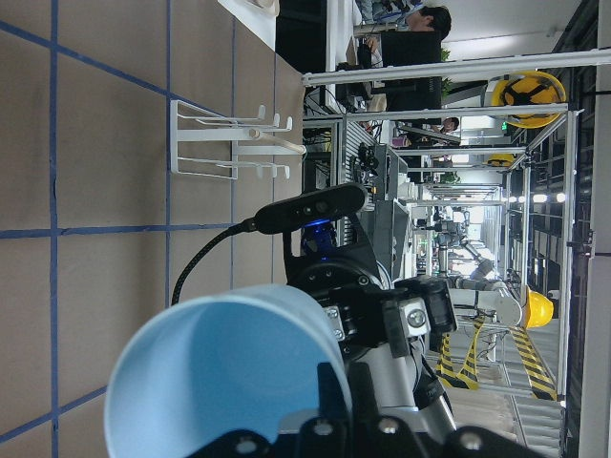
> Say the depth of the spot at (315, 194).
approx. 0.348 m
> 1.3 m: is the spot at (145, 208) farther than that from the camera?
no
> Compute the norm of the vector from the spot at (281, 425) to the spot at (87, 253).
approx. 0.582 m
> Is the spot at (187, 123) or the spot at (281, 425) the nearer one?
the spot at (281, 425)
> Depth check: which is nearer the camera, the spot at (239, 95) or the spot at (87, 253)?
the spot at (87, 253)
